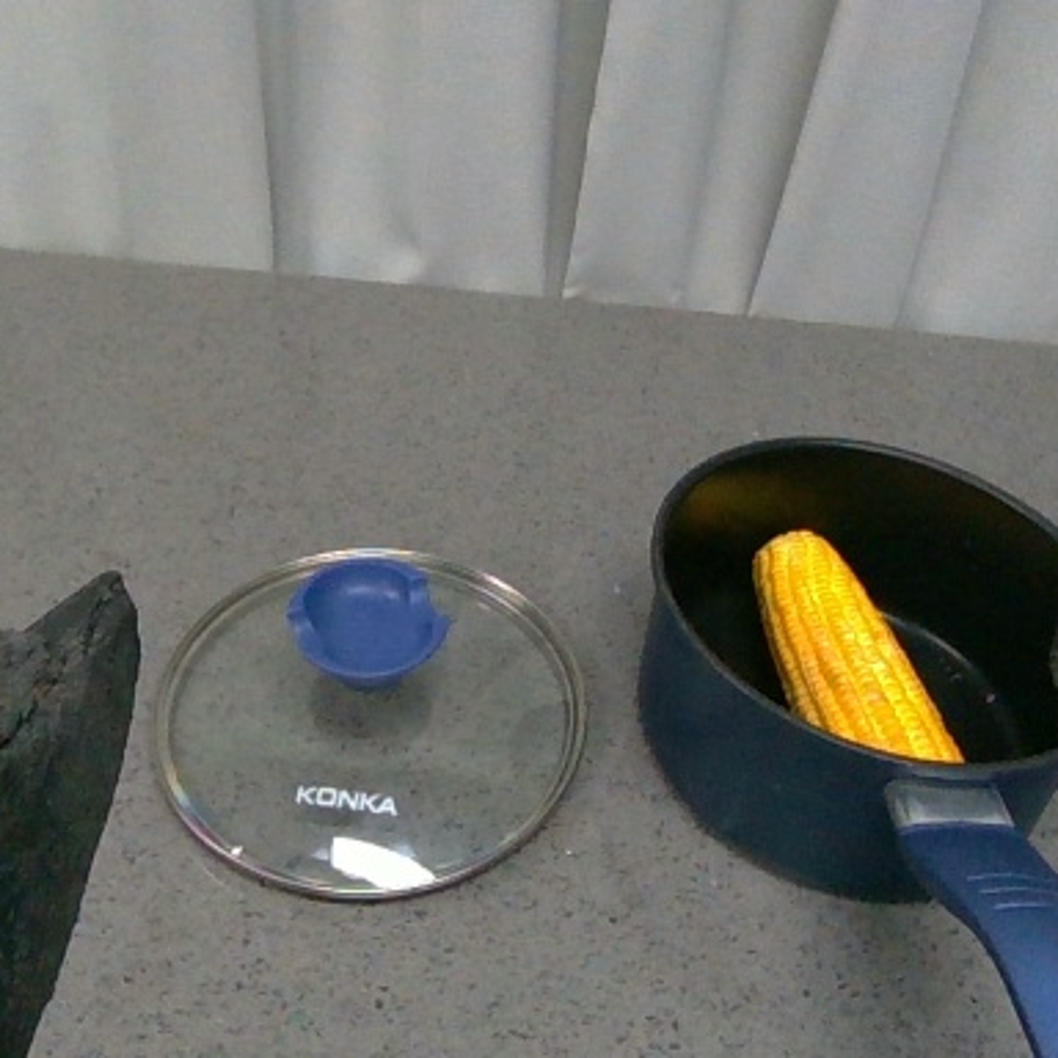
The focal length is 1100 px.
Give an estimate of the distance between the lid at (370, 723) and the corn at (849, 651). I need it in mm. Leave out the unit.
184
I need the width of the lid. I need it in mm. Leave out the unit.
167
I want the one farther from the camera, the lid or the pot.
lid
